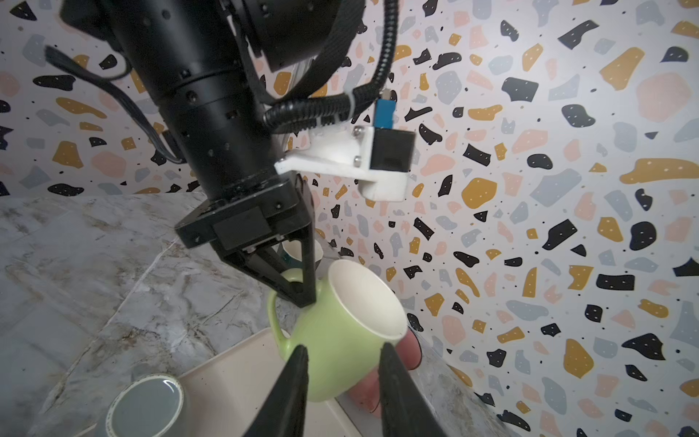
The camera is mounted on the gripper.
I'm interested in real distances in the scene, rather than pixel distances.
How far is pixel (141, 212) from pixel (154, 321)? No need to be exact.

~26 centimetres

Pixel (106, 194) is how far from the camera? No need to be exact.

~57 centimetres

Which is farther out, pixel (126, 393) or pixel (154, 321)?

pixel (154, 321)

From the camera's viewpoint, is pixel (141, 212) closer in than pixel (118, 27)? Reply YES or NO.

NO

